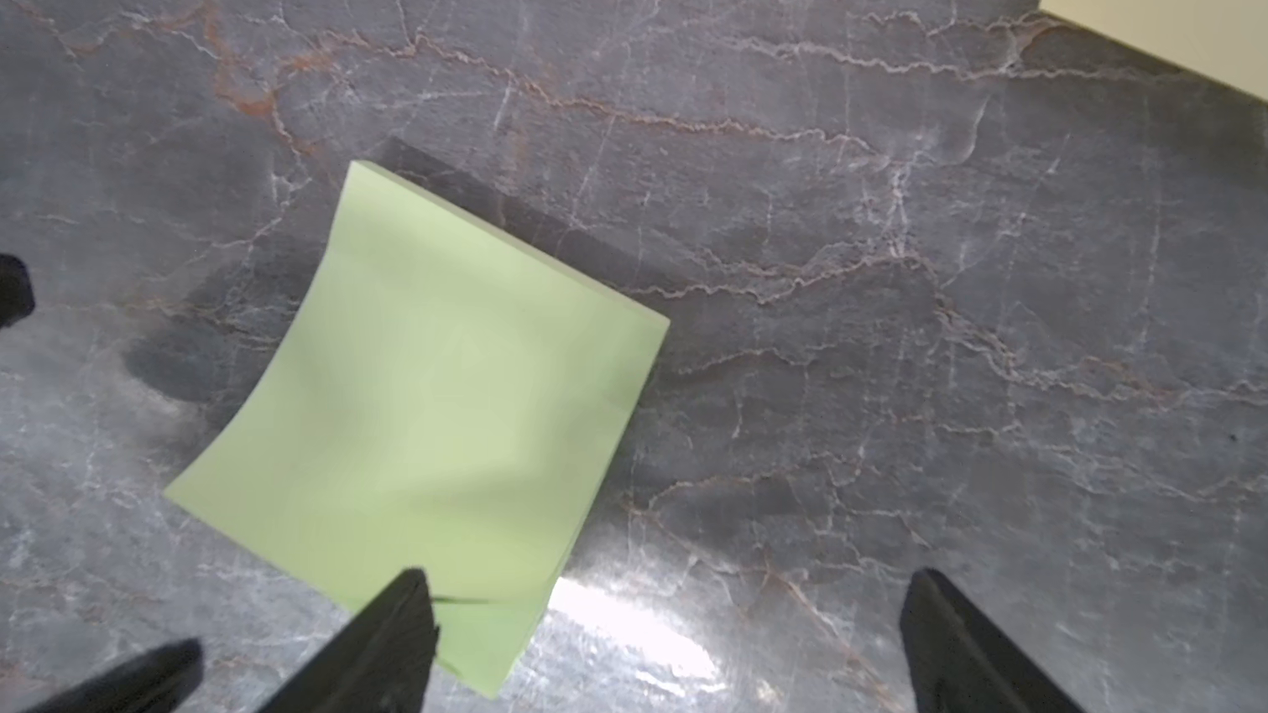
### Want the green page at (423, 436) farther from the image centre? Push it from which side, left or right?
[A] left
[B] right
B

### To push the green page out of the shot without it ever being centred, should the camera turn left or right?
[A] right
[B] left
A

